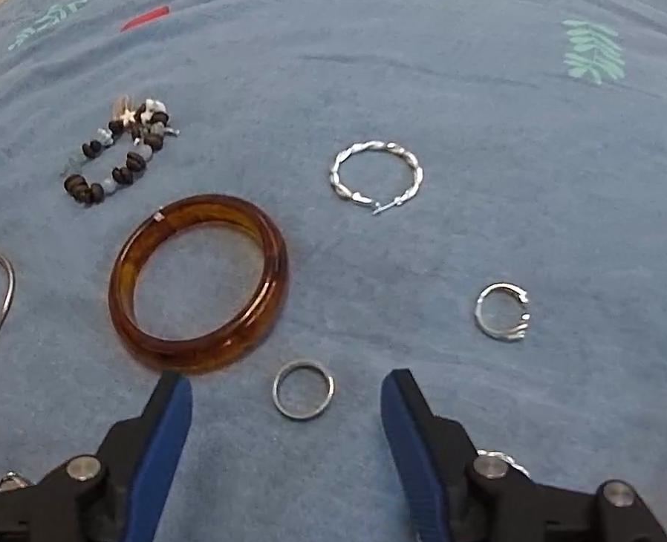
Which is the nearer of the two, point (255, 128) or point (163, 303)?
point (163, 303)

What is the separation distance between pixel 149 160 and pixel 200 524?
7.05 inches

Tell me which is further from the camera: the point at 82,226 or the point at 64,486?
the point at 82,226

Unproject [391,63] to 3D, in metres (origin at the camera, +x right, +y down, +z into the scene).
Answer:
(0.036, -0.120, 0.245)

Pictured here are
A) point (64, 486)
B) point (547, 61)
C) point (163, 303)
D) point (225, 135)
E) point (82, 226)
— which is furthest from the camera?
point (547, 61)

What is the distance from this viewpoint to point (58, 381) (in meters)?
0.16

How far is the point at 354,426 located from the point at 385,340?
0.03m

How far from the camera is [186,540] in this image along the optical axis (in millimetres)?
127

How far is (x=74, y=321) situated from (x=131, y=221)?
0.180ft

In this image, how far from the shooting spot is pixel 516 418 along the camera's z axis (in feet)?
0.45

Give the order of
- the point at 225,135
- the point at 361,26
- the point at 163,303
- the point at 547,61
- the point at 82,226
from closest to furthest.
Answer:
1. the point at 163,303
2. the point at 82,226
3. the point at 225,135
4. the point at 547,61
5. the point at 361,26

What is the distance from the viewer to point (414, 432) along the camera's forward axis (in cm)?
9.6

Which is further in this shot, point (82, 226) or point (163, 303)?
point (82, 226)

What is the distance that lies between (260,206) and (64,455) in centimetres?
13.4

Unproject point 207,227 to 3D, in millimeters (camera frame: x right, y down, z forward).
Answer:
(-54, -19, 193)

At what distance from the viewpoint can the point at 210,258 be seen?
0.18m

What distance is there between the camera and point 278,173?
0.668ft

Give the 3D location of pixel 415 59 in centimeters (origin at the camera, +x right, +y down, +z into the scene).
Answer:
(5.1, -12.4, 24.7)

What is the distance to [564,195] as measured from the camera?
186mm

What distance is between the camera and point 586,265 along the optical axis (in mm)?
166

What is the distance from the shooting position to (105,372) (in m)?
0.16

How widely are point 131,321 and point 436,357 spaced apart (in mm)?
113

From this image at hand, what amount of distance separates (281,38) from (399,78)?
0.09 m
